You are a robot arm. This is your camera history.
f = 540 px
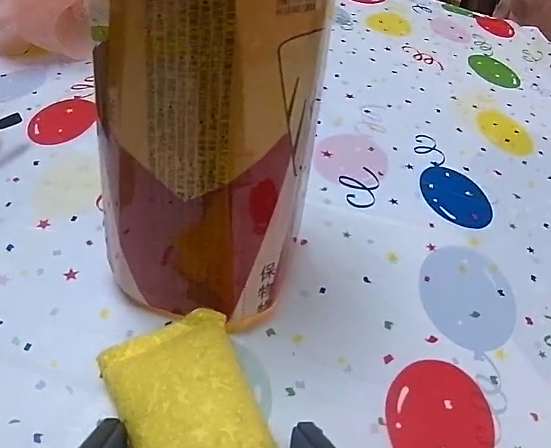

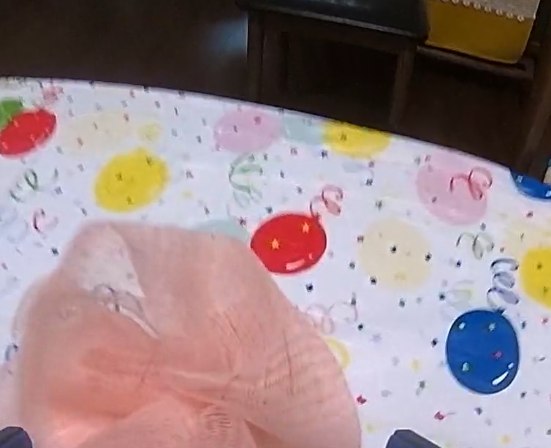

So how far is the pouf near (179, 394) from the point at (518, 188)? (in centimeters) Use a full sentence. From the pouf near (179, 394) to the point at (518, 188) it is 26.1cm.
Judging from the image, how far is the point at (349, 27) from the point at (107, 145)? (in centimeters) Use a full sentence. The vector from the point at (349, 27) to the point at (107, 145) has a length of 95.2cm.
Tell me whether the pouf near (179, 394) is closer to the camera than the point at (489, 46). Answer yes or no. yes
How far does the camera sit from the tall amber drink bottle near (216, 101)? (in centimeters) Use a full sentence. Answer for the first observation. The scene depth at the tall amber drink bottle near (216, 101) is 12.5cm.
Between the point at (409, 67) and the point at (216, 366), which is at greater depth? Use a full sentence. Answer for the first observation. Of the pair the point at (409, 67) and the point at (216, 366), the one farther out is the point at (409, 67).
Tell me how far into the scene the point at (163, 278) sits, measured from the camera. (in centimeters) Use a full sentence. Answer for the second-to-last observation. Relative to the camera, the point at (163, 278) sits at a depth of 17.0cm.
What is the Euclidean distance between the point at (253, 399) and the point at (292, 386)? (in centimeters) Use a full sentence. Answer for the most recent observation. The real-world distance between the point at (253, 399) and the point at (292, 386) is approximately 0.9cm.
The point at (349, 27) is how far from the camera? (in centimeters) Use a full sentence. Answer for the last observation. The depth of the point at (349, 27) is 113.8cm.
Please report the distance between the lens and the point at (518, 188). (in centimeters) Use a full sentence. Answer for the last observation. The depth of the point at (518, 188) is 30.1cm.
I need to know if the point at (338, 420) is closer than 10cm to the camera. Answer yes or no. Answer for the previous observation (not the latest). no
